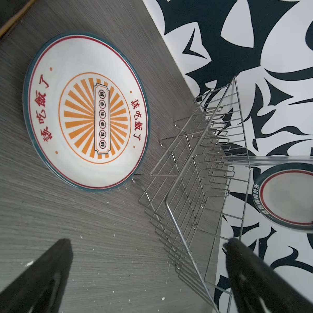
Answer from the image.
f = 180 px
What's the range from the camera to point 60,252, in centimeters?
approximately 8.4 cm
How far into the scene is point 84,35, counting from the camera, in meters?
approximately 0.216 m
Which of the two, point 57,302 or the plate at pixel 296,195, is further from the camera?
the plate at pixel 296,195
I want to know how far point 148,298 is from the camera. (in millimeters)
approximately 361 mm
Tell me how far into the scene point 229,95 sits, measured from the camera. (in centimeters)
approximately 53.9 cm
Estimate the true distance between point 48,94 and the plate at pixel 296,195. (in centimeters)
approximately 54.0 cm
